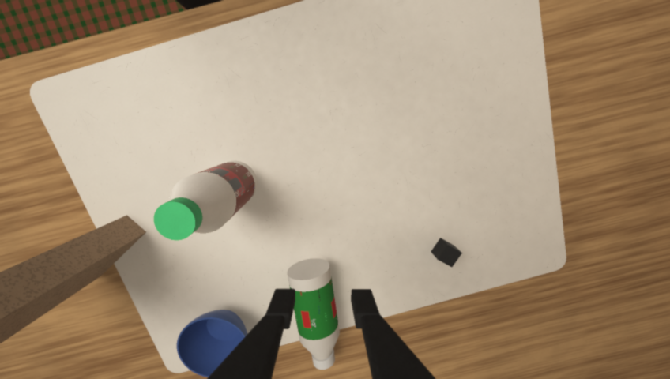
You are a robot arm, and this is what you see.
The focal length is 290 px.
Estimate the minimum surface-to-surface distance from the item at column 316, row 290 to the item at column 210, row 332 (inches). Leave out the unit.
2.4

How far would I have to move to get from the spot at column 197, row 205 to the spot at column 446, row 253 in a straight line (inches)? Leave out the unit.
11.5

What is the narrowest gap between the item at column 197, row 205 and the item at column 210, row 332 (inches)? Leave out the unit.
5.2

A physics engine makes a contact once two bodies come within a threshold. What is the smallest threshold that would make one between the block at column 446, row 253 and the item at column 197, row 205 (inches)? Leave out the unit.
9.6

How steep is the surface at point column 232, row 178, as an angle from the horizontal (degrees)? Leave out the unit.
90

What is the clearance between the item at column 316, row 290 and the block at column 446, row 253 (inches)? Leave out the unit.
5.4

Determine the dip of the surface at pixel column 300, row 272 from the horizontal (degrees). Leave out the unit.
90

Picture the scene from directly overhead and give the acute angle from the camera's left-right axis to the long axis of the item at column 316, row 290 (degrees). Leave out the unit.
82

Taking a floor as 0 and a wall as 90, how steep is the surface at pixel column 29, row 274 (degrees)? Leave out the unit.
90

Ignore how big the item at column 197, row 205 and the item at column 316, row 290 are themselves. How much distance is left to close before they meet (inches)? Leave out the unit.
3.9

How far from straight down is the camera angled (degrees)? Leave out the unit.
13

